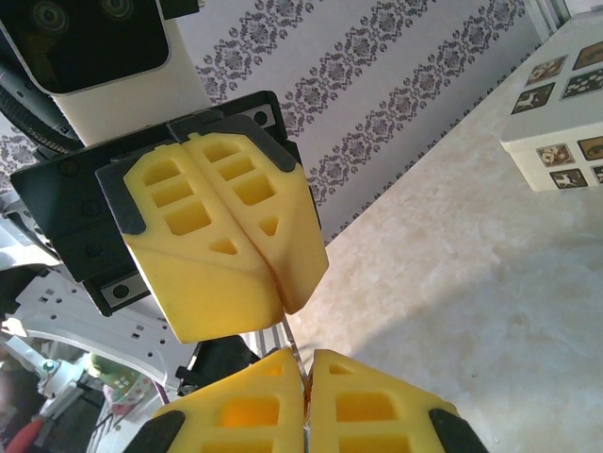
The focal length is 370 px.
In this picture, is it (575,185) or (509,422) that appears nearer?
(509,422)

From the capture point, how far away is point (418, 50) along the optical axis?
0.670 m

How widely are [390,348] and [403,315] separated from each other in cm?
4.4

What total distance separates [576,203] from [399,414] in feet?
1.403

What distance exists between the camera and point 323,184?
2.398 ft

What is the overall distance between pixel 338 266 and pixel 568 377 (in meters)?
0.369

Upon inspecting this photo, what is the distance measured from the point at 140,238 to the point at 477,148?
586mm

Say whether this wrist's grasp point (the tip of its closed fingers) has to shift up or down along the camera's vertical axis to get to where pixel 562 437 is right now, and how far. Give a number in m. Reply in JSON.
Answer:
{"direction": "down", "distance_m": 0.117}

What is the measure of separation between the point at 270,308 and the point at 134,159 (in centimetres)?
6.5

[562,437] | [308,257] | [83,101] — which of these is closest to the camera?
[308,257]

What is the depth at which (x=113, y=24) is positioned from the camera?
11.4 cm

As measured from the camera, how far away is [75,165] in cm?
12.2

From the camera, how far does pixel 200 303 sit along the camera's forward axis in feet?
0.292

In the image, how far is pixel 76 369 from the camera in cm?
115.1

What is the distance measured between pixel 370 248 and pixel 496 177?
0.675ft

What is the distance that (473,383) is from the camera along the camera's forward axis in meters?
0.340

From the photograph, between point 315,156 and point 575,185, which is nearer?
point 575,185

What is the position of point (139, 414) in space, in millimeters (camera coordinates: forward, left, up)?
(777, 343, -390)

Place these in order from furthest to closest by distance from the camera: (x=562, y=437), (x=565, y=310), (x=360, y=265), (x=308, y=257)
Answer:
(x=360, y=265) → (x=565, y=310) → (x=562, y=437) → (x=308, y=257)

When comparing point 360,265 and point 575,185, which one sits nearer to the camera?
point 575,185

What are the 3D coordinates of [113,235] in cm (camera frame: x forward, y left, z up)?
(13.6, 6.9, -0.2)

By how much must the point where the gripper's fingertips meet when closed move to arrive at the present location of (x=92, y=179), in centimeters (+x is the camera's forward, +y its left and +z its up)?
(3.3, 7.2, 5.3)

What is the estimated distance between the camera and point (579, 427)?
10.50 inches

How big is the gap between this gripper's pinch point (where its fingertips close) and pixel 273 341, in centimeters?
54.2

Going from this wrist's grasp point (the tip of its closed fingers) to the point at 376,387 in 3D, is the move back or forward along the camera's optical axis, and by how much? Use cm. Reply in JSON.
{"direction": "back", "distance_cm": 2.2}

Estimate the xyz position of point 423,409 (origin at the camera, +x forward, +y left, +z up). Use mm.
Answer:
(64, -21, -31)

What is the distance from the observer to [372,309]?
1.634ft
